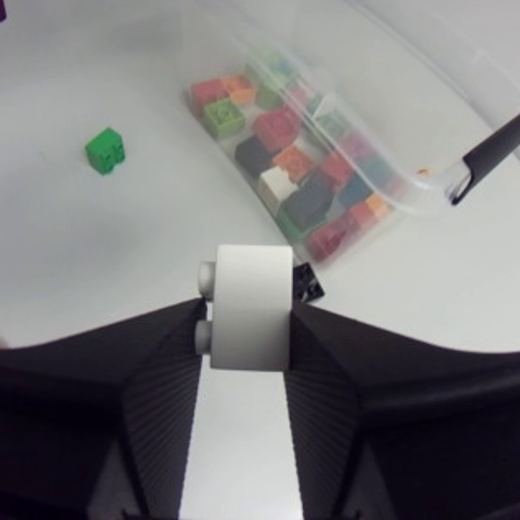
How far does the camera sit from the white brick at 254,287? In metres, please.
0.092

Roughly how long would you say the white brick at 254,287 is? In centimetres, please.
3.2

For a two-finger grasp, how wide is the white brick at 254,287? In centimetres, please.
2.1

